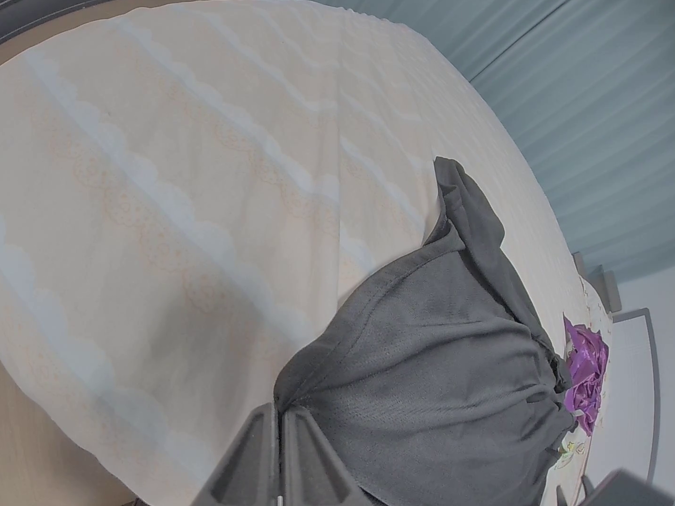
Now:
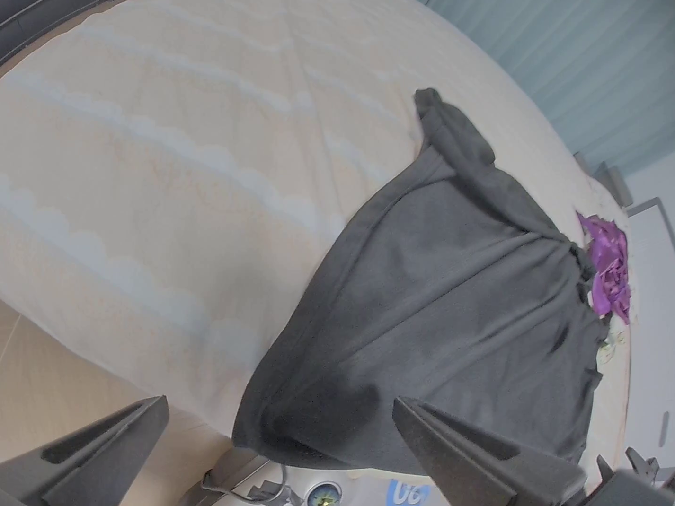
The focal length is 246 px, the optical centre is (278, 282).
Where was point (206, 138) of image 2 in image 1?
[209, 210]
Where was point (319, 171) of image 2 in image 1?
[323, 279]
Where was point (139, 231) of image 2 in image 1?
[108, 313]
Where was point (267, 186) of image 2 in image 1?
[262, 288]
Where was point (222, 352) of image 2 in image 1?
[173, 459]
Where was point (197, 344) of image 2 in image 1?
[148, 446]
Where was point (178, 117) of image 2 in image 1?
[185, 172]
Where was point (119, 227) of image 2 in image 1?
[88, 301]
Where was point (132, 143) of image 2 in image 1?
[125, 194]
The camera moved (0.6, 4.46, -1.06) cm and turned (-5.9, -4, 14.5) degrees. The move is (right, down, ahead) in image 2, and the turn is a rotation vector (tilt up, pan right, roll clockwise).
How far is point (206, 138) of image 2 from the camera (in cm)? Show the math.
In image 1: (209, 210)
Lens distortion: too large to triangulate
Depth by eye ≈ 12.7 cm
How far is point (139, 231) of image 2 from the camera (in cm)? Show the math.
In image 1: (108, 313)
Lens distortion: too large to triangulate
Depth by eye ≈ 10.8 cm
